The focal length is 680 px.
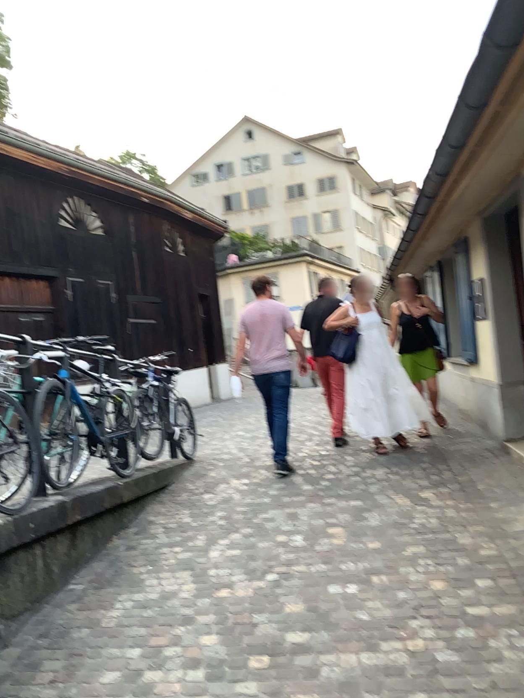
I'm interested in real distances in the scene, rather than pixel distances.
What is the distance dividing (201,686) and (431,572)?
4.71 feet

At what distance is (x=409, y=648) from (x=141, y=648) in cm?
120

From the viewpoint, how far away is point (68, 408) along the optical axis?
465 centimetres

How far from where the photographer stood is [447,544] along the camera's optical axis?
156 inches

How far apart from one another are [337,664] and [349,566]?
1.04m

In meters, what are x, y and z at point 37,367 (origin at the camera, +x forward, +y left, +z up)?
(4.19, 1.41, -0.11)

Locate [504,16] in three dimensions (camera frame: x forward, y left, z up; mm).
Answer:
(2643, -945, 1295)

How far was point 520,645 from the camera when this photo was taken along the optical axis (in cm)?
279

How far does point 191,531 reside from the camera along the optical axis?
4.69 meters

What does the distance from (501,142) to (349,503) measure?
2.66m

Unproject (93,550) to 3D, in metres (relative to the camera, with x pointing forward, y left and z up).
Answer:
(4.44, 1.11, -1.33)

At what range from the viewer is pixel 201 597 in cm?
358

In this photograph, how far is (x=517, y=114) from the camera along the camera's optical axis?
3.42 metres

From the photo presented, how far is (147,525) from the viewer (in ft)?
16.1

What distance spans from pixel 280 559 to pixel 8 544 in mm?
1538

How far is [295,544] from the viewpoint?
424cm

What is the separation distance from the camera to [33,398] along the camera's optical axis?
4098mm
